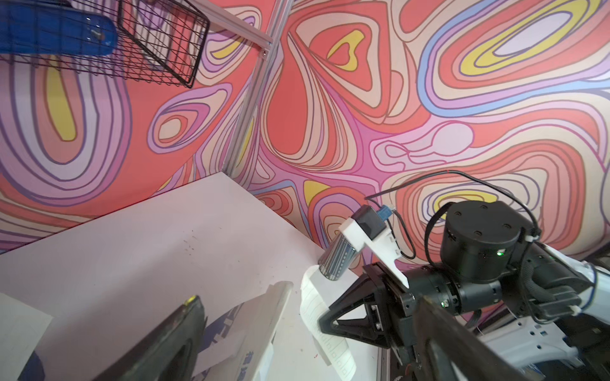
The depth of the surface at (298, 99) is sixty-eight centimetres.
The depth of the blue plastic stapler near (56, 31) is nineteen centimetres.
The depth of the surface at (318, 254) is seventy-two centimetres.
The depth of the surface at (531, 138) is fifty-one centimetres.
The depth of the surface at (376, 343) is twenty-four centimetres.
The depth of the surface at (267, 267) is fifty-eight centimetres.
